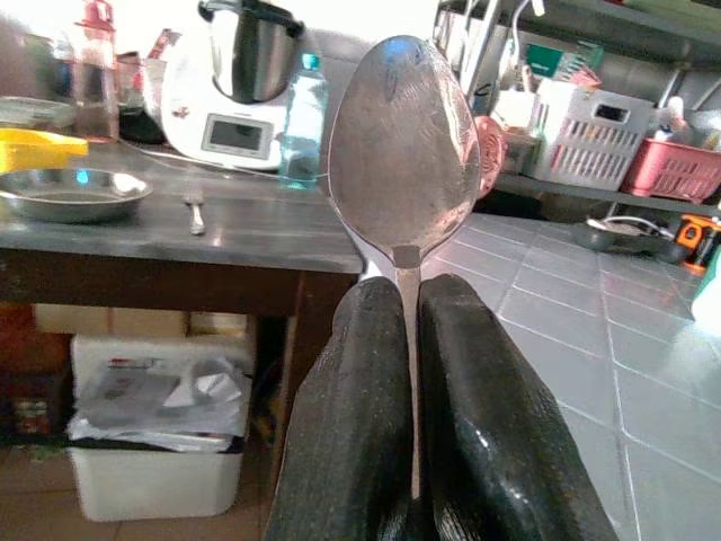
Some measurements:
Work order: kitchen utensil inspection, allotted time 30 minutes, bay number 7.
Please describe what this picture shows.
The picture shows a black gripper holding a metal spoon upright in a kitchen, with a metal-topped table, a white appliance, a tiled surface and shelves of baskets in the background.

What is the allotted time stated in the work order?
The allotted time stated in the work order is 30 minutes.

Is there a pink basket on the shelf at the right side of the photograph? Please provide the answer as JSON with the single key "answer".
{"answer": "yes"}

What's the z-distance of the shiny metal spoon at (402, 140) from the camera, in inches?
Around 4.8 in.

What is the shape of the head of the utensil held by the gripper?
The head of the utensil is oval.

